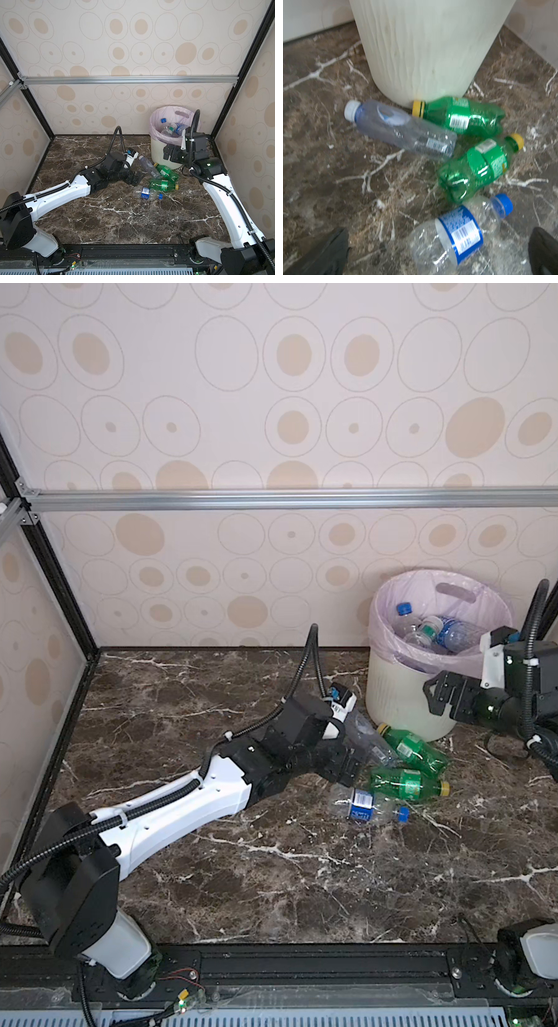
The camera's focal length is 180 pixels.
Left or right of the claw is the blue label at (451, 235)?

Right

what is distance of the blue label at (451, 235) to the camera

22.2 cm

